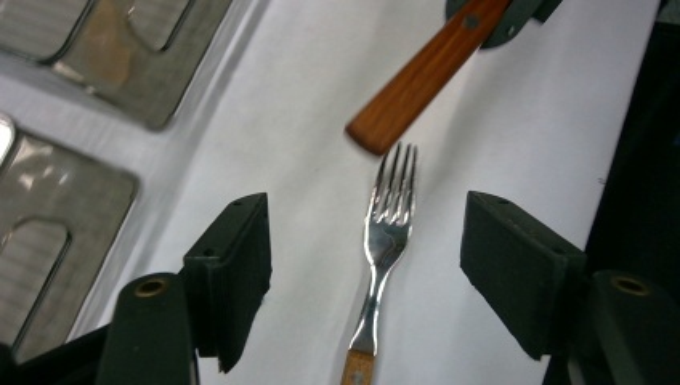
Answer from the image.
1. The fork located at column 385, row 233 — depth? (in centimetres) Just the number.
18
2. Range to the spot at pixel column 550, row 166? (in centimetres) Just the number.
18
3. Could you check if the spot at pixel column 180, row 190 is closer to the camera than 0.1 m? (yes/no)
No
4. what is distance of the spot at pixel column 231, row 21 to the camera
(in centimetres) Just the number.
22
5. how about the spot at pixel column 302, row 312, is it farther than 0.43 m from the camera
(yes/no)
No
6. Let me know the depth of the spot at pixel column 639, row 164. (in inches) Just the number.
8
